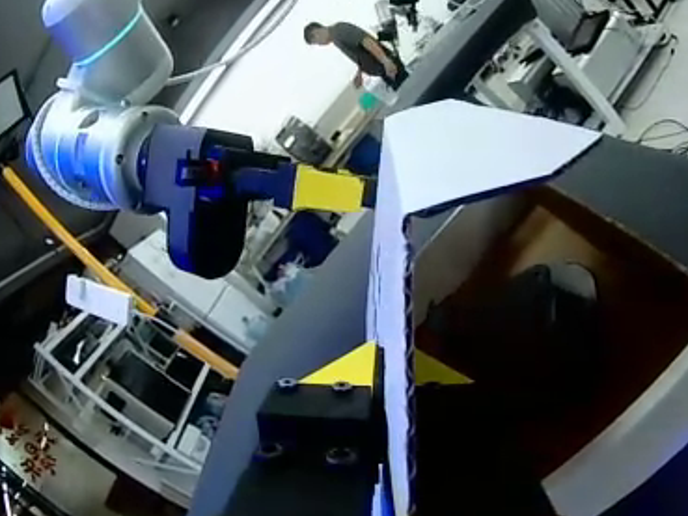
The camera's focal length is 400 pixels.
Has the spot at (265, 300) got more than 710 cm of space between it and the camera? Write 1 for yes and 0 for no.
0
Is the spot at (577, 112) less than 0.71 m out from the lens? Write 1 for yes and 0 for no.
0
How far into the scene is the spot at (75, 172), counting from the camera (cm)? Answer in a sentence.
The depth of the spot at (75, 172) is 30.5 cm.
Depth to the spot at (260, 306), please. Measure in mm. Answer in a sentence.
In camera coordinates, the spot at (260, 306) has a depth of 4745 mm.
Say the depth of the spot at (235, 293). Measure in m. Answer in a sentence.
In this image, the depth of the spot at (235, 293) is roughly 4.645 m.
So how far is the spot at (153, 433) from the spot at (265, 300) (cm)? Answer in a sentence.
Taking depth into account, the spot at (153, 433) and the spot at (265, 300) are 238.2 cm apart.
